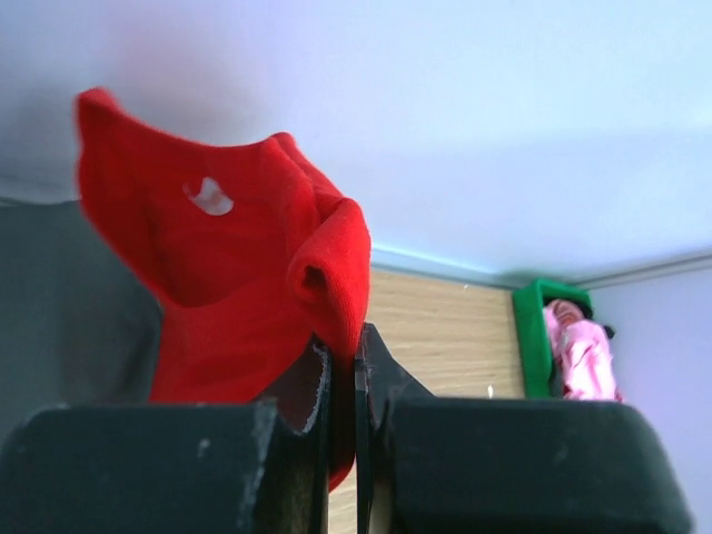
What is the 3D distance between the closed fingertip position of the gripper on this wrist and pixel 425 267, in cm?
57.9

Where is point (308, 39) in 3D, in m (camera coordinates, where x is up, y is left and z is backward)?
(0.137, 0.029, -0.258)

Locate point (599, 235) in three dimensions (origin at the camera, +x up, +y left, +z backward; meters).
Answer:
(0.053, -0.373, -0.668)

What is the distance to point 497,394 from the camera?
30.10 inches

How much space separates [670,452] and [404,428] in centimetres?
106.2

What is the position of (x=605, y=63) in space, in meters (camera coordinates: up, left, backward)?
(0.142, -0.171, -0.298)

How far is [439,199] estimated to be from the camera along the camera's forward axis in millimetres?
496

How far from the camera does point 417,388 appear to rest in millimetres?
83

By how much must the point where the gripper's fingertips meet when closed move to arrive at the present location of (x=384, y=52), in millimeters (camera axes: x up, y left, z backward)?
(154, -20, -123)

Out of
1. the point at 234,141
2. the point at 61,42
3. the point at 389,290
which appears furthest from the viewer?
the point at 389,290

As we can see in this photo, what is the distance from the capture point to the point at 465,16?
25.0cm

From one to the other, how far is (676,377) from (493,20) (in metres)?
0.88

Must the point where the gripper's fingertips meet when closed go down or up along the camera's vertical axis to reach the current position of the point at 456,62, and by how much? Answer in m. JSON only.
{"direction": "up", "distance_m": 0.154}

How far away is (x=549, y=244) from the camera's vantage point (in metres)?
0.69

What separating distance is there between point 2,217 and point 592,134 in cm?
47.1

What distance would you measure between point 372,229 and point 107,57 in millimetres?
365

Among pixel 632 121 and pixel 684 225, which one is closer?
pixel 632 121

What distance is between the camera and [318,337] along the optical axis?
0.12 meters

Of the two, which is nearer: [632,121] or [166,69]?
[166,69]

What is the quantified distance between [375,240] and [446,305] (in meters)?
0.20

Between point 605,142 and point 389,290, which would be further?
point 389,290

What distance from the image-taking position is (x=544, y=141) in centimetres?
39.2

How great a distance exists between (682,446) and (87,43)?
1074 millimetres

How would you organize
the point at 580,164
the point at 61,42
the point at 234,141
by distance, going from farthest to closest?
1. the point at 580,164
2. the point at 234,141
3. the point at 61,42

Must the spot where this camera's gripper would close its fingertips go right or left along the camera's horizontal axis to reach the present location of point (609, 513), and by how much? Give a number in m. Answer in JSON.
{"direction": "right", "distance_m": 0.020}

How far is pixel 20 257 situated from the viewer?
29.7 centimetres

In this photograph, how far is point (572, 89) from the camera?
0.32 metres
